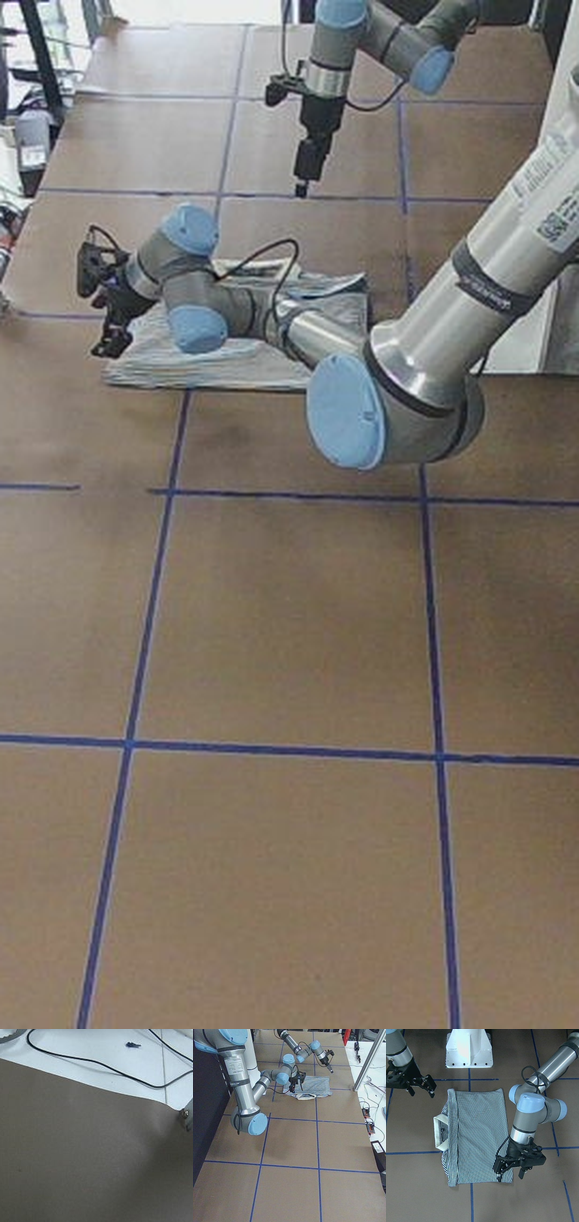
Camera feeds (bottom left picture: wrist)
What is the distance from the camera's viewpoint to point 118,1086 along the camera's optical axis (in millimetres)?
557

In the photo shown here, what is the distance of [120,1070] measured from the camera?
586 mm

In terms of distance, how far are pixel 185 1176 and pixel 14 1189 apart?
0.163 metres

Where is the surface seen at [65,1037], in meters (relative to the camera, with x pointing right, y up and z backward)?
(-0.053, 0.149, -0.593)

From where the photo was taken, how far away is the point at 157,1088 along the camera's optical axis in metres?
0.585

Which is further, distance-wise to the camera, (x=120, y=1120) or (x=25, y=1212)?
(x=120, y=1120)

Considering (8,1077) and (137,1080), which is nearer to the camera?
(8,1077)

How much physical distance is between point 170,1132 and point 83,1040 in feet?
0.973

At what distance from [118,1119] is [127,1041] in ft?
1.064

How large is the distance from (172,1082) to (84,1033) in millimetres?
173

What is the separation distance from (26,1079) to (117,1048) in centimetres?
30.5

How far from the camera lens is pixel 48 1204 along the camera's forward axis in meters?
0.275

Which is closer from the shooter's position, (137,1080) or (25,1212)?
(25,1212)

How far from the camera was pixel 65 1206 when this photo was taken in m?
0.279

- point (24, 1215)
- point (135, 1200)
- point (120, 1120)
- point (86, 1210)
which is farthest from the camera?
point (120, 1120)

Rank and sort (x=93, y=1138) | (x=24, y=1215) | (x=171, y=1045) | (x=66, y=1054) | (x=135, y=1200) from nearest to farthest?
(x=24, y=1215)
(x=135, y=1200)
(x=93, y=1138)
(x=66, y=1054)
(x=171, y=1045)

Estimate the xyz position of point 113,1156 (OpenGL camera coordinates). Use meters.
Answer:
(0.015, -0.029, -0.326)

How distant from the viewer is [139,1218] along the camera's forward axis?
0.966 ft

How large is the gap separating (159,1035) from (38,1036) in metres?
0.248

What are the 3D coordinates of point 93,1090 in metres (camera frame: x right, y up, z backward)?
(-0.004, 0.037, -0.372)

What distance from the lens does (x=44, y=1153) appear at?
302mm

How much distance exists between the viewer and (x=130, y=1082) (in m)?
0.574

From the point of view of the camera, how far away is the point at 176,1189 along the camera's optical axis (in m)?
0.327
